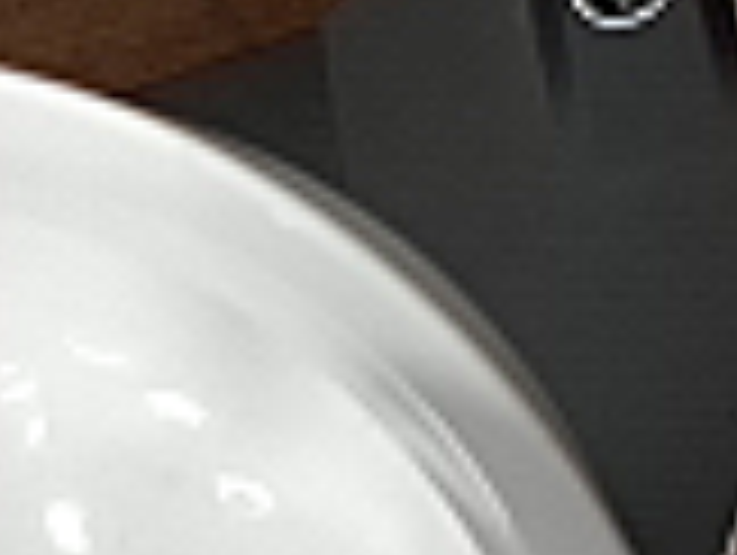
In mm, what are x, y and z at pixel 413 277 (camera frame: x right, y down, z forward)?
(7, 0, 116)

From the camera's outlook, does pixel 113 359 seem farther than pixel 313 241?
Yes

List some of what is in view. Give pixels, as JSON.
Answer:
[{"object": "white bowl", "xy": [50, 441]}]

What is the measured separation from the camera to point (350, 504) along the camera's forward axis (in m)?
0.148

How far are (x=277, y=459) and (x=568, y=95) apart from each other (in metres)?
0.325

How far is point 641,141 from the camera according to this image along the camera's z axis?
1.326ft

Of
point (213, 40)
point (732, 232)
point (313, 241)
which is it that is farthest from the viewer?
point (213, 40)

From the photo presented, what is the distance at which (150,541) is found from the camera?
152 millimetres

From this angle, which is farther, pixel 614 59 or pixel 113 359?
pixel 614 59

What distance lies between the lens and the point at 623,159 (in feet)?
1.332

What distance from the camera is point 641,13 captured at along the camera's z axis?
1.352 ft

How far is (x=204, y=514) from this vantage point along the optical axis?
0.152m

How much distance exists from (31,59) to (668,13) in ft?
2.115

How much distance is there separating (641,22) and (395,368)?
1.160 ft

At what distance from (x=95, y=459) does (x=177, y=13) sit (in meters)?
0.662

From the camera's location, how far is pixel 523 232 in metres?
0.420

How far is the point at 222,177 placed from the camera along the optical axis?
112 mm

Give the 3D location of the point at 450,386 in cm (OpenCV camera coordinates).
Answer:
(1.2, 1.6, 11.6)
